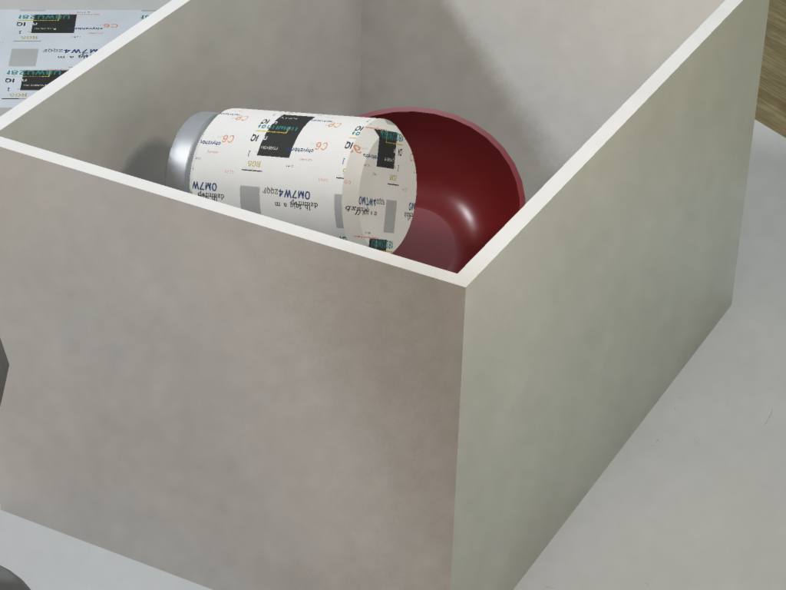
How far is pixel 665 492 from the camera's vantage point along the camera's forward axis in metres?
1.22

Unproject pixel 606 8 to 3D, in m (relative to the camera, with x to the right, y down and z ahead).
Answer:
(0.122, -0.164, 1.313)

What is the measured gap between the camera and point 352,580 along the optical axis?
1092 mm

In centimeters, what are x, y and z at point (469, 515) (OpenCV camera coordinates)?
(3.5, 10.2, 105.9)

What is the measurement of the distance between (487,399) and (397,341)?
0.06 metres

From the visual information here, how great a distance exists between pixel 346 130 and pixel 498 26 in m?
0.26

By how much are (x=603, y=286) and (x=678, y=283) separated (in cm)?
12.9

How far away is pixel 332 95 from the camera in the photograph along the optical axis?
139.2 centimetres

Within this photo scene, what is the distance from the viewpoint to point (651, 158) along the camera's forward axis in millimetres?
1157

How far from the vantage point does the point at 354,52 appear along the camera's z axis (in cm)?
140.3

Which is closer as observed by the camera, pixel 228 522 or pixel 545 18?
pixel 228 522

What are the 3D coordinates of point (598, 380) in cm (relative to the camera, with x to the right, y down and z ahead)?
(10.6, 4.4, 118.0)

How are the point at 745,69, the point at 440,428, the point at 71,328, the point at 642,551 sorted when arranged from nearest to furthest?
1. the point at 440,428
2. the point at 71,328
3. the point at 642,551
4. the point at 745,69

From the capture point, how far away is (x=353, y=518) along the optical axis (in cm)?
107.2

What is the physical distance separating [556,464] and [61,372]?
25.2 cm

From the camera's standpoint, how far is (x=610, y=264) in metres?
1.15

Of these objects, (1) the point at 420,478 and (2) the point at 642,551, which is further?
(2) the point at 642,551

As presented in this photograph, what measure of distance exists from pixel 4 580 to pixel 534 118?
45.9 centimetres

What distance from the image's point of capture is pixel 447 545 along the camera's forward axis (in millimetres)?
1051

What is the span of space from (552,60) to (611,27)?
0.152 ft

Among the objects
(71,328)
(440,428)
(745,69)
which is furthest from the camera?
(745,69)

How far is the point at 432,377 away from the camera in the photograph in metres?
1.01
